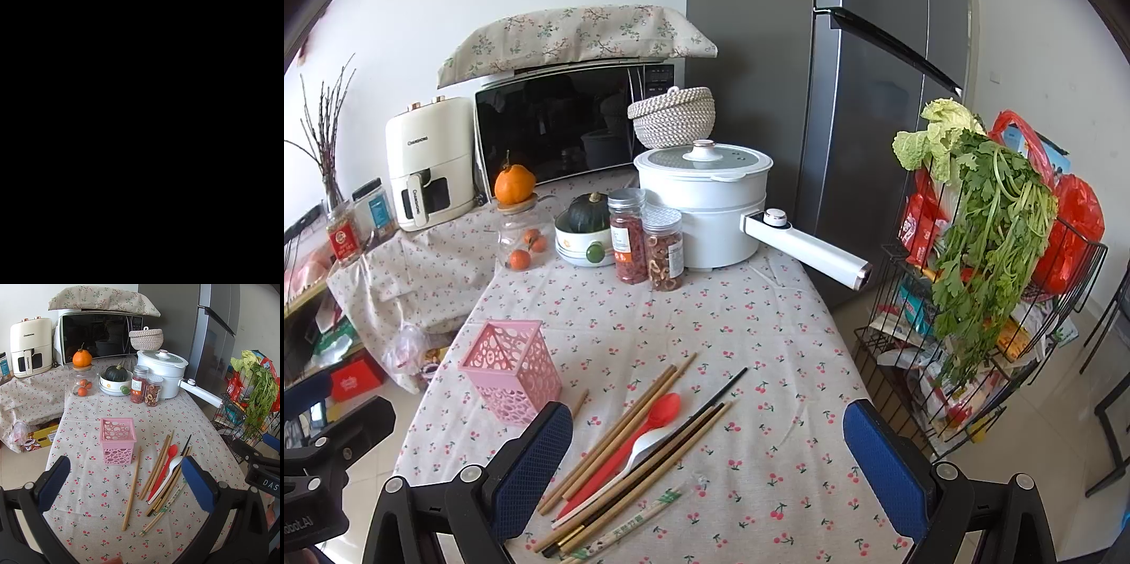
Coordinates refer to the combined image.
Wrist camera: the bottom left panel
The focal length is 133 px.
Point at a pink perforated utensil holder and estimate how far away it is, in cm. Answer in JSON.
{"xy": [117, 442], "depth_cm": 26.3}
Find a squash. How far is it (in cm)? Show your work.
Position in the image: (116, 378)
Opposite edges: (104, 373), (127, 373)
Size in pixels = 127 - 104 = 23 px
True size ≈ 9.8 cm
Distance from the camera = focal length × true size / size in pixels = 133 × 9.8 / 23 = 56.7 cm
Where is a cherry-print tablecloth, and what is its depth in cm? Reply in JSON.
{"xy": [96, 490], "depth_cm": 26.8}
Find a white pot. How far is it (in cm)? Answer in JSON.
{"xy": [162, 374], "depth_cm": 48.5}
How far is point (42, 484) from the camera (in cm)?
6.5
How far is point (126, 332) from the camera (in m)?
0.611
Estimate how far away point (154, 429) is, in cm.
43.7
